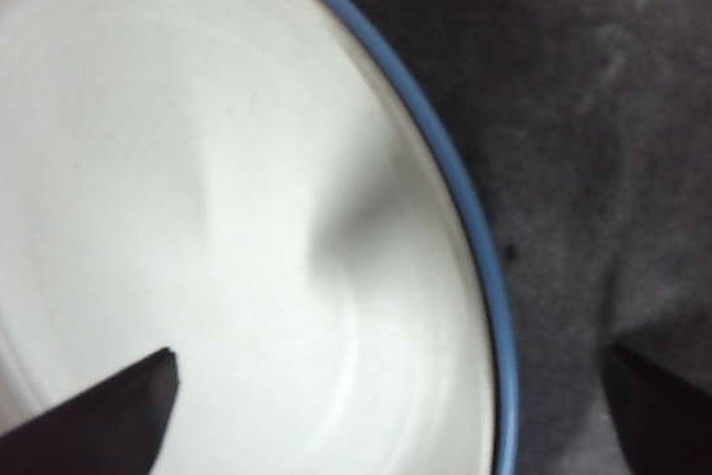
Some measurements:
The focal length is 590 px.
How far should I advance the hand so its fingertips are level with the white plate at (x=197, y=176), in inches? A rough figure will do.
2 in.
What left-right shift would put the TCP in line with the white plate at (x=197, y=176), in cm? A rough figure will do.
My estimate is 5 cm to the left.
